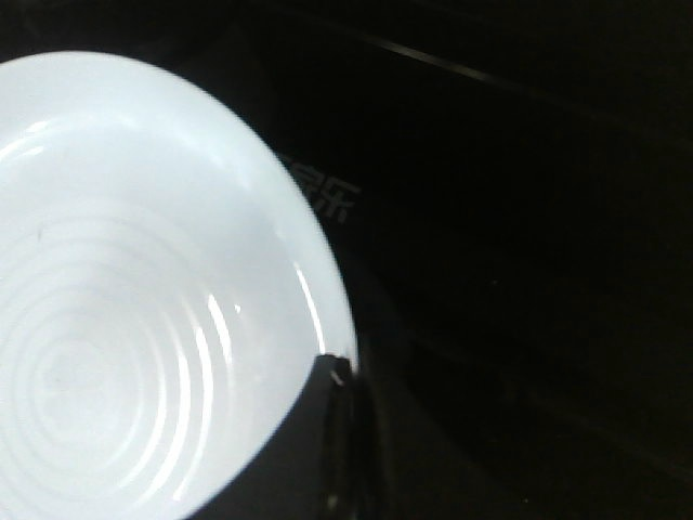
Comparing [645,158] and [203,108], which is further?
[645,158]

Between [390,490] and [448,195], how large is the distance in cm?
13.6

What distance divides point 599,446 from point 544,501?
0.023 m

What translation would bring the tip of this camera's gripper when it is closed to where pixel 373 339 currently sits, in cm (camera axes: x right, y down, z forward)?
(0.7, 0.0, 6.7)

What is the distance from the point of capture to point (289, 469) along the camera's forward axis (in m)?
0.072

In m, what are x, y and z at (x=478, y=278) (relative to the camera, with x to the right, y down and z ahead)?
(0.046, 0.011, 0.181)

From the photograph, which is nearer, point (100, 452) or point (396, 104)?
point (100, 452)

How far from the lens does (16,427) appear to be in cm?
14.0

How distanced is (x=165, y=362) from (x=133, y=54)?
0.158 meters

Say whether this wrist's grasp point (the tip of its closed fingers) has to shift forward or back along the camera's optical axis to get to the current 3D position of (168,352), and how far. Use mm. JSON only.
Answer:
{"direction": "forward", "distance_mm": 20}

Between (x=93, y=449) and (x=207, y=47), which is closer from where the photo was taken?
(x=93, y=449)

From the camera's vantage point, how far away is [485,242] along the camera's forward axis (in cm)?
18.4

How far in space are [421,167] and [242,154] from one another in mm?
84

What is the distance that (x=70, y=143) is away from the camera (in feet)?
0.467

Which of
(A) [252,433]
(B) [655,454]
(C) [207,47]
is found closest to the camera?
(A) [252,433]

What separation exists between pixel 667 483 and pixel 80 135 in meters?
0.191

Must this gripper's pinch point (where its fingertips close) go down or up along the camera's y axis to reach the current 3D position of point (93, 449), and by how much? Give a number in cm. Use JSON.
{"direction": "down", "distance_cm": 1.9}

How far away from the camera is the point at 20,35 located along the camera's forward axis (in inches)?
10.00

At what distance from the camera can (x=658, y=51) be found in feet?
0.615

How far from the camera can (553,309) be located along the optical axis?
6.86 inches

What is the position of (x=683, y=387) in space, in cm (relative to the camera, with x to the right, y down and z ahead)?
(10.2, 4.2, 16.1)

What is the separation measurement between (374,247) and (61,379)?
10.5 cm

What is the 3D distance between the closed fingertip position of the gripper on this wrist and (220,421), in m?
0.039

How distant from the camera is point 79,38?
245 millimetres

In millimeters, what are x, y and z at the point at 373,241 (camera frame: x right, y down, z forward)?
(11, -2, 192)

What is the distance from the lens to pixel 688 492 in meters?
0.154

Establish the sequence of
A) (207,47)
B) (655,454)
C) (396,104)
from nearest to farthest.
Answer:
(655,454)
(396,104)
(207,47)
